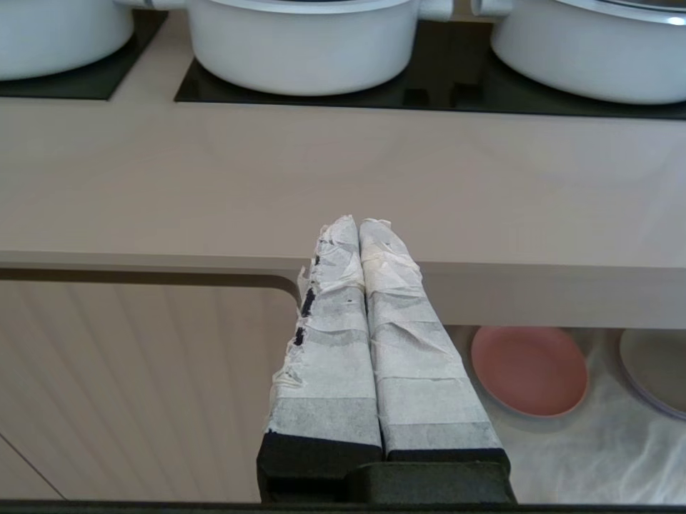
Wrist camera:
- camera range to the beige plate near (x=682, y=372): 81.8 centimeters.
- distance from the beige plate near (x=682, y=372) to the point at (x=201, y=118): 87.6 centimeters.
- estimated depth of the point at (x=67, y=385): 51.4 centimeters.
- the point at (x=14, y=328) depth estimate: 44.1 centimeters.
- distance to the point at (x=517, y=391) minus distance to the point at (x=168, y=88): 19.5 centimeters.
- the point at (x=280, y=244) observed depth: 40.5 centimeters.
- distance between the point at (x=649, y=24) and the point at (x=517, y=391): 55.2 centimeters.
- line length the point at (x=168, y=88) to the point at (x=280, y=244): 33.0 centimeters.
